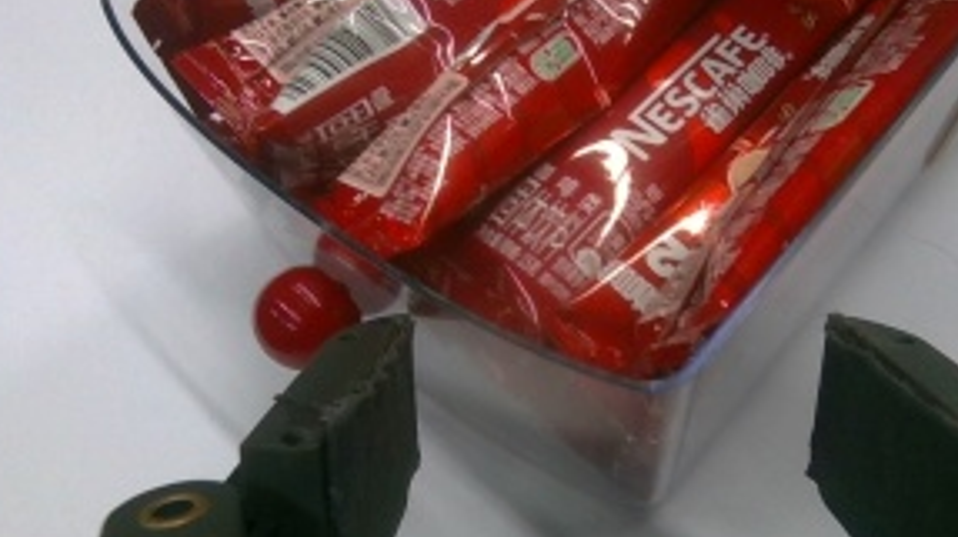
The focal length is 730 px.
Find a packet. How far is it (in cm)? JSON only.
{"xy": [479, 128], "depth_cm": 11.8}
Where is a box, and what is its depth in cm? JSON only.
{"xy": [615, 431], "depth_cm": 10.8}
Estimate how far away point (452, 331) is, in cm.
9.7
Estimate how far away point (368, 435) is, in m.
0.077
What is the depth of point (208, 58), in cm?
12.6
